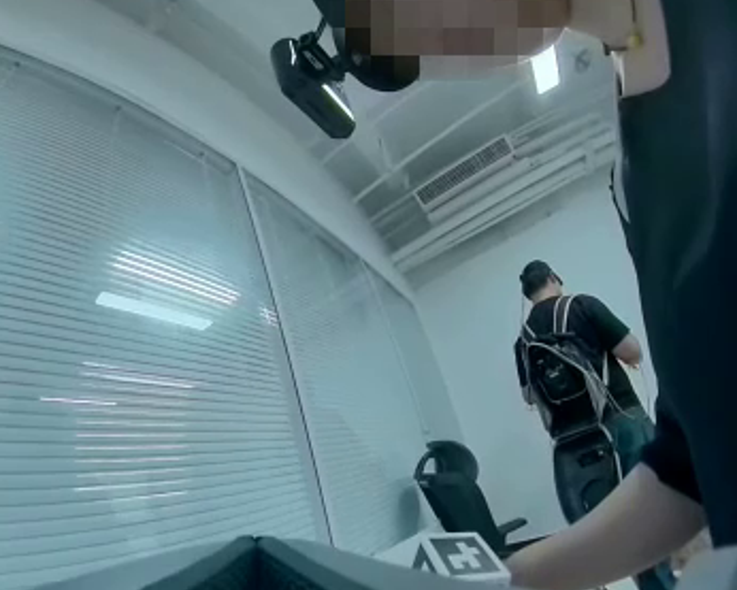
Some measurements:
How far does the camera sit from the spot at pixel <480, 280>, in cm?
301.0 centimetres

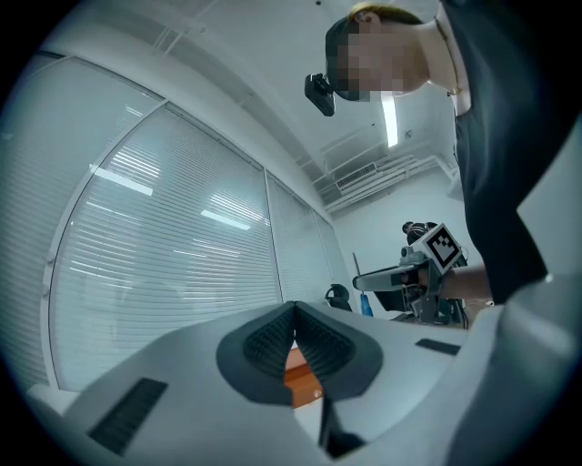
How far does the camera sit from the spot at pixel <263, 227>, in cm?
101.3 centimetres

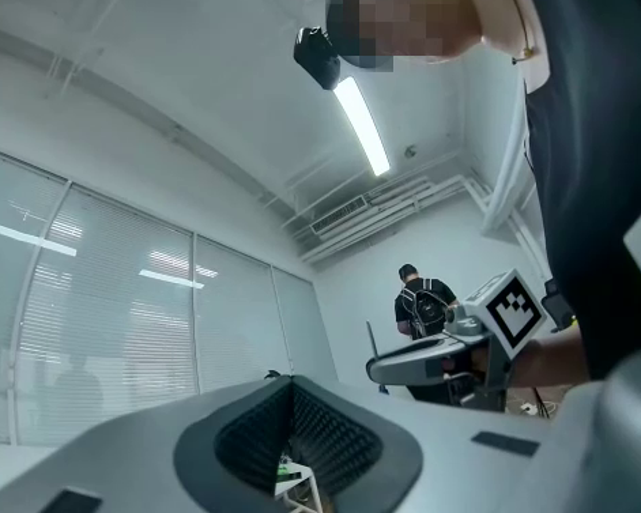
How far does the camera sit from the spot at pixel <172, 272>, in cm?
124.3 centimetres

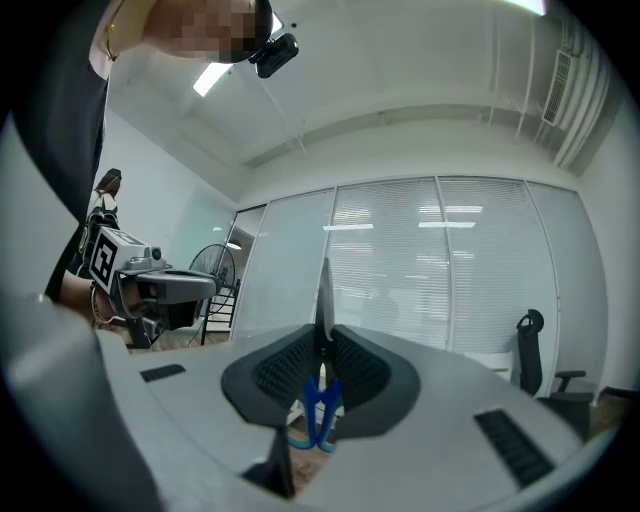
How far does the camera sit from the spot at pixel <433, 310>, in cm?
88.1 centimetres

